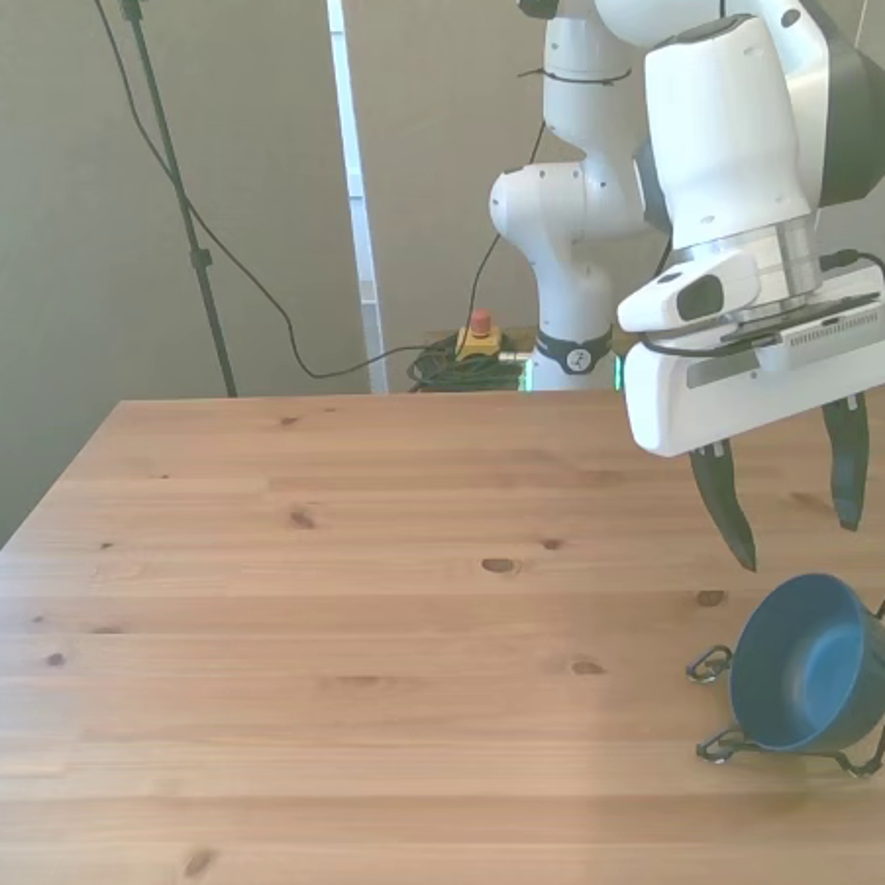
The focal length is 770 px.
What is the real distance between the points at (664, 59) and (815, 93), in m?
0.126
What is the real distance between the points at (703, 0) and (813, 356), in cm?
32.7
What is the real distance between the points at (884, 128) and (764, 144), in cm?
12.1
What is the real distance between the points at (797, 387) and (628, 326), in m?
0.121
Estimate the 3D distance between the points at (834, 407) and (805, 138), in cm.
18.3
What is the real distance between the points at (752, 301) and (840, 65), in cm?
19.5
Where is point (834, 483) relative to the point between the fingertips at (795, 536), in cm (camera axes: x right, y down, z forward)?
3.0, -3.7, 0.5
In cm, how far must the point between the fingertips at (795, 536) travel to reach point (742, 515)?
5.6
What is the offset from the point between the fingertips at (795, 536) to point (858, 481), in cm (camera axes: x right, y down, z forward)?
4.1, -3.9, -0.6
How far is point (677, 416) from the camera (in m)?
0.495
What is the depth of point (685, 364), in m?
0.495
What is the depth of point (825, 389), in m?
0.519
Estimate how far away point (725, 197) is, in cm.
47.0
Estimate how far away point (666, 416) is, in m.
0.492
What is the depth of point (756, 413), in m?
0.509
